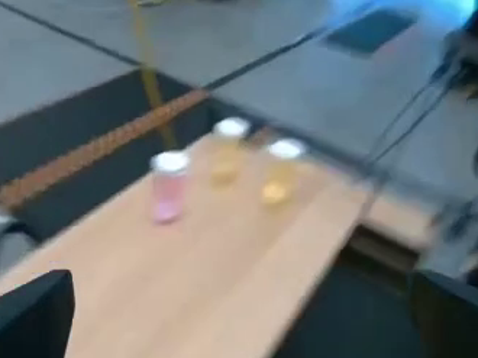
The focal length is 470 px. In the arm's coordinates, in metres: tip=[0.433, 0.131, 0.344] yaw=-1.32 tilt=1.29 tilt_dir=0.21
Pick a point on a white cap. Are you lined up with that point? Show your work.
White cap: at (170, 163)
Where the gripper would land if it went straight down: below the picture
Offset right in the picture ≈ -0.013 m
Offset up in the picture ≈ 0.261 m
Picture right, in the arm's axes = (cos(yaw), sin(yaw)) = (cos(-1.32), sin(-1.32)) = (0.248, -0.969)
Picture up, in the arm's axes = (-sin(yaw), cos(yaw)) = (0.969, 0.248)
Move = offset right × picture right + offset up × picture up = -0.013 × (0.248, -0.969) + 0.261 × (0.969, 0.248) = (0.250, 0.077) m
New position = tip + move = (0.433, 0.131) + (0.250, 0.077) = (0.683, 0.208) m
Distance to move = √(0.250² + 0.077²) = 0.262 m
Lined up (within 0.02 m)? 0.262 ≥ 0.02, so no
